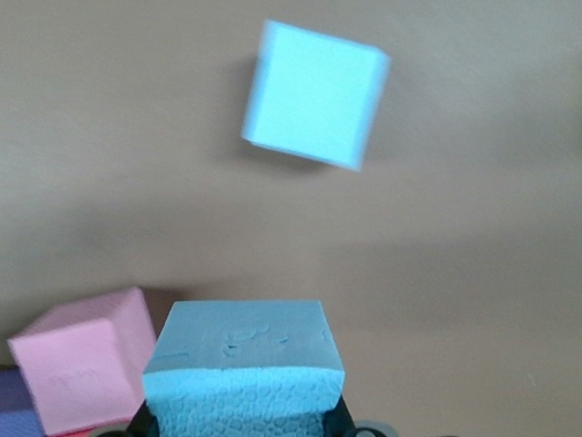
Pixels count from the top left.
Need depth of the spot at <567, 223> from the camera. Reply in plain English.
The range from the camera to the spot at <567, 223> is 30.6 centimeters.
quick q: the light blue block at <240, 399> under 10 centimeters from the cam?
No
Which has the larger depth value, the spot at <450, 319> or the spot at <345, 156>? Reply in plain English.
Seen from the camera, of the spot at <450, 319> and the spot at <345, 156> the further one is the spot at <450, 319>.
What depth does the camera see the spot at <138, 127> at? Reply in plain English.
The estimated depth of the spot at <138, 127> from the camera is 28.4 centimeters.
What's the depth of the spot at <405, 115> in this frame? Reply in plain English.
The distance between the camera and the spot at <405, 115> comes out to 29.1 centimeters.
Can you tell how far the spot at <233, 16> is from the camera? Reply in plain English.
Looking through the camera, the spot at <233, 16> is about 27.6 centimeters away.
